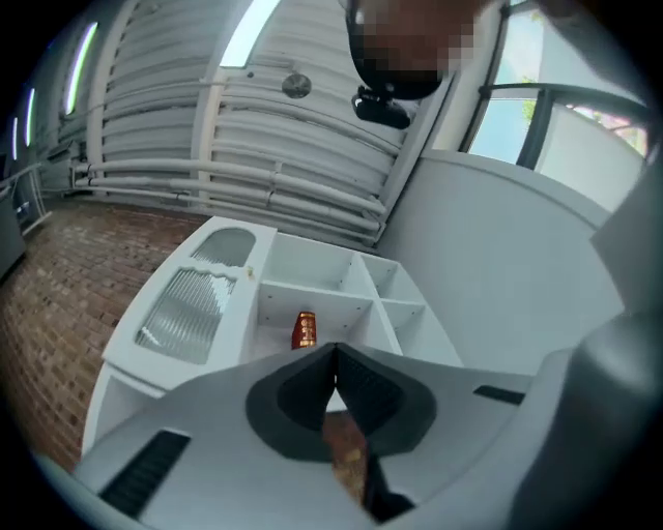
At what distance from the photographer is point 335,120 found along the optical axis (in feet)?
2.617

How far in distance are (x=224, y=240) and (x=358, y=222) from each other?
1.031m

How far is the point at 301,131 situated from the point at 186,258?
3.328ft

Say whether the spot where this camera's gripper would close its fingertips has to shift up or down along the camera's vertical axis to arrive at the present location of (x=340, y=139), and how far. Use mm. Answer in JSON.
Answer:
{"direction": "up", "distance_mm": 923}

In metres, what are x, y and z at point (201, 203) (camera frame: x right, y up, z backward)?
(-1.165, 0.556, -1.104)

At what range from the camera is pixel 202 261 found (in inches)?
14.56

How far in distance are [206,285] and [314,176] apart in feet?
3.429

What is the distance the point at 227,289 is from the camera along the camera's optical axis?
35.1 centimetres

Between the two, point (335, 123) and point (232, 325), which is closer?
point (232, 325)

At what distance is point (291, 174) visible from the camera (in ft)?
3.425

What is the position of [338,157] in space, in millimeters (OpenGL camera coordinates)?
(45, 772, -990)

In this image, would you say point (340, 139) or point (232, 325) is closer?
point (232, 325)

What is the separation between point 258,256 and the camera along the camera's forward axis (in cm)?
44.7

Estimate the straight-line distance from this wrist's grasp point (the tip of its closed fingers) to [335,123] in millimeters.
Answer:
1202

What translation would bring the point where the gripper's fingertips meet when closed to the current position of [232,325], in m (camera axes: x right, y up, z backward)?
(-0.210, -0.070, -0.166)

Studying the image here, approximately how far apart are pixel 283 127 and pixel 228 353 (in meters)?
1.211

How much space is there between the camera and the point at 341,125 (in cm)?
82.3

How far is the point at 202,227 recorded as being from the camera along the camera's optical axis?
455 mm

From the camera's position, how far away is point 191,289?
1.012 feet

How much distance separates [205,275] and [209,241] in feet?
0.475

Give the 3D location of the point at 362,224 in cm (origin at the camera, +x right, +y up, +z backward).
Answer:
(25.3, 34.7, -127.4)

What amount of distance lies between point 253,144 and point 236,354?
47.66 inches

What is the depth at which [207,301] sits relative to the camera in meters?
0.310
